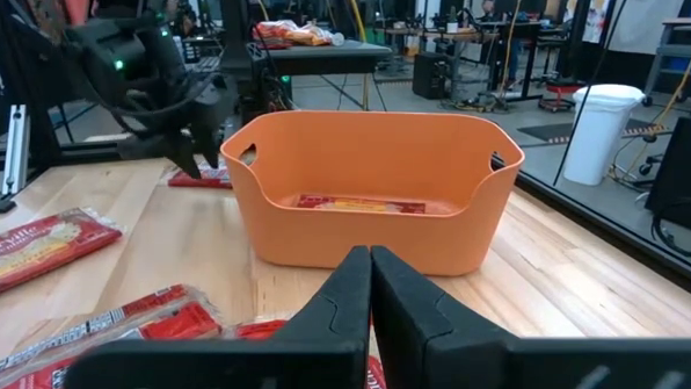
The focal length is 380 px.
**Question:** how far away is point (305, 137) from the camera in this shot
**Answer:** Its depth is about 48.6 cm.

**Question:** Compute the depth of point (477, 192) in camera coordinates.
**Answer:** Somewhere near 30.7 cm.

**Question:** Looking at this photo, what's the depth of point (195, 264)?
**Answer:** Approximately 38.8 cm.

